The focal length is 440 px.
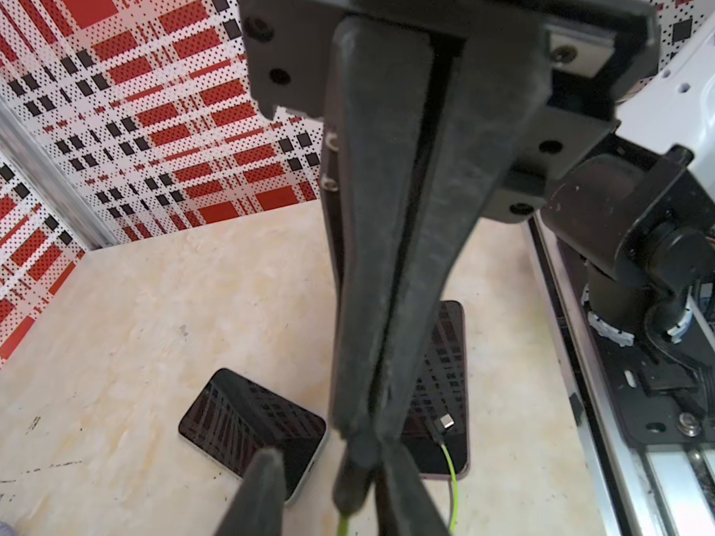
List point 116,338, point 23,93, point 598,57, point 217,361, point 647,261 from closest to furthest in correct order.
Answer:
point 598,57 → point 647,261 → point 217,361 → point 116,338 → point 23,93

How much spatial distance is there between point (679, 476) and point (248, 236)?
1.671 feet

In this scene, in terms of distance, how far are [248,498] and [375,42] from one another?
8.7cm

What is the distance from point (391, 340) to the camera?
0.308ft

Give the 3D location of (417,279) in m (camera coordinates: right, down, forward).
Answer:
(0.012, 0.002, 0.094)

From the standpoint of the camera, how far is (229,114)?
62.4 centimetres

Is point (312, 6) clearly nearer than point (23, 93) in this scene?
Yes

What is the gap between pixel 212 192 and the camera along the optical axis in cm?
72.6

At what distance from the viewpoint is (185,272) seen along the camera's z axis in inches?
24.27

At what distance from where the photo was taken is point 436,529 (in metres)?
0.076

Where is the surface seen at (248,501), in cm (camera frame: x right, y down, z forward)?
(-1.9, 3.7, 7.9)

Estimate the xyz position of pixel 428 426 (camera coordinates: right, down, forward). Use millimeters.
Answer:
(53, 112, 358)

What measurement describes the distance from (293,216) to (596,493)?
1.467ft

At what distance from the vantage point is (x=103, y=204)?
2.513 feet

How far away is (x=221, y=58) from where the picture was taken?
56.6 cm

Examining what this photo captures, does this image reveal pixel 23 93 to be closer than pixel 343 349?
No

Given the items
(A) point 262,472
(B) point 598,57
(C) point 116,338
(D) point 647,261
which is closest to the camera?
(A) point 262,472

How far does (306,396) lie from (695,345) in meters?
0.303

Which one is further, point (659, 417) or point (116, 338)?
point (116, 338)

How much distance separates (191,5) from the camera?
520mm

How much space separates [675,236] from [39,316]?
2.605 ft

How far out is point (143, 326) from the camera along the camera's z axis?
1.854ft

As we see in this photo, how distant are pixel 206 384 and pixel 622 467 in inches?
13.98
